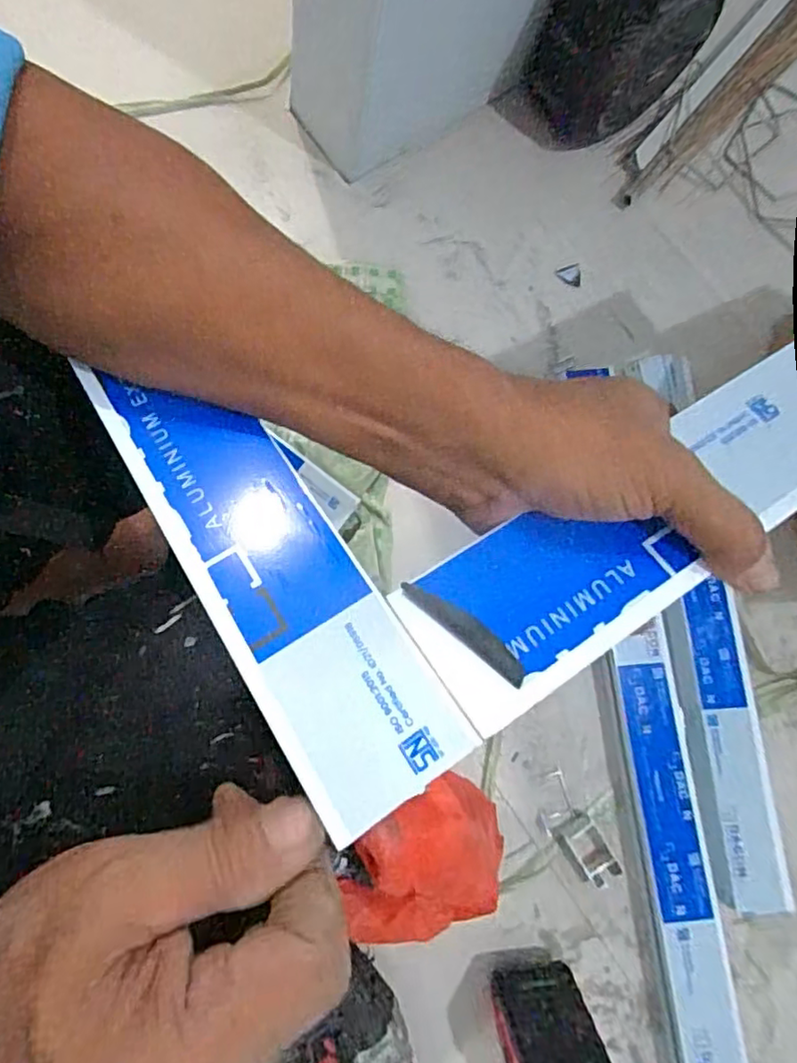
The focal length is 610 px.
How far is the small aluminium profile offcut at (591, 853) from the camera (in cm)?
63.1
